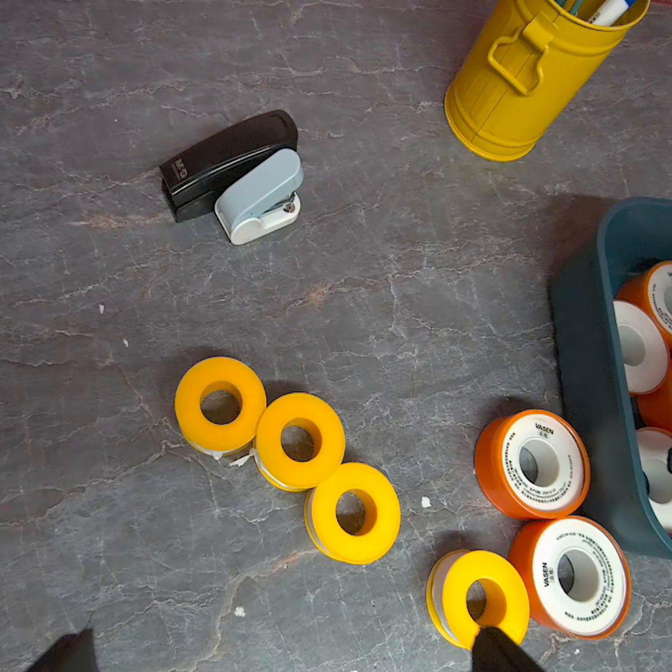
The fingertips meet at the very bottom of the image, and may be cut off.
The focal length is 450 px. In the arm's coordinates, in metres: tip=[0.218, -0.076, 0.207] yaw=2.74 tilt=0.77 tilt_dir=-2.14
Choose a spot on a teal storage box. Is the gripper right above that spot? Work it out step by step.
Teal storage box: at (652, 229)
Spot straight below the gripper: (231, 576)
Gap right in the image ≈ 0.315 m
Gap up in the image ≈ 0.235 m
Image right, in the arm's axes = (cos(yaw), sin(yaw)) = (cos(2.74), sin(2.74)) = (-0.920, 0.391)
Image up, in the arm's axes = (-sin(yaw), cos(yaw)) = (-0.391, -0.920)
Move = gap right × image right + gap up × image up = 0.315 × (-0.920, 0.391) + 0.235 × (-0.391, -0.920) = (-0.382, -0.093) m
Goal = tip + move = (0.218, -0.076) + (-0.382, -0.093) = (-0.164, -0.169) m
Distance to move = √((-0.382)² + (-0.093)²) = 0.393 m
Lined up (within 0.02 m)? 0.393 ≥ 0.02, so no
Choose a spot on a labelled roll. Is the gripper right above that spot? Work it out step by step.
Labelled roll: at (586, 608)
Spot straight below the gripper: (231, 576)
Gap right in the image ≈ 0.227 m
Gap up in the image ≈ -0.020 m
Image right, in the arm's axes = (cos(yaw), sin(yaw)) = (cos(2.74), sin(2.74)) = (-0.920, 0.391)
Image up, in the arm's axes = (-sin(yaw), cos(yaw)) = (-0.391, -0.920)
Move = gap right × image right + gap up × image up = 0.227 × (-0.920, 0.391) + (-0.020) × (-0.391, -0.920) = (-0.201, 0.107) m
Goal = tip + move = (0.218, -0.076) + (-0.201, 0.107) = (0.017, 0.031) m
Distance to move = √((-0.201)² + 0.107²) = 0.228 m
Lined up (within 0.02 m)? 0.228 ≥ 0.02, so no
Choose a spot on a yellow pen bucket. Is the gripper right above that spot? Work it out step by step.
Yellow pen bucket: at (536, 54)
Spot straight below the gripper: (231, 576)
Gap right in the image ≈ 0.199 m
Gap up in the image ≈ 0.326 m
Image right, in the arm's axes = (cos(yaw), sin(yaw)) = (cos(2.74), sin(2.74)) = (-0.920, 0.391)
Image up, in the arm's axes = (-sin(yaw), cos(yaw)) = (-0.391, -0.920)
Move = gap right × image right + gap up × image up = 0.199 × (-0.920, 0.391) + 0.326 × (-0.391, -0.920) = (-0.311, -0.222) m
Goal = tip + move = (0.218, -0.076) + (-0.311, -0.222) = (-0.093, -0.298) m
Distance to move = √((-0.311)² + (-0.222)²) = 0.382 m
Lined up (within 0.02 m)? 0.382 ≥ 0.02, so no
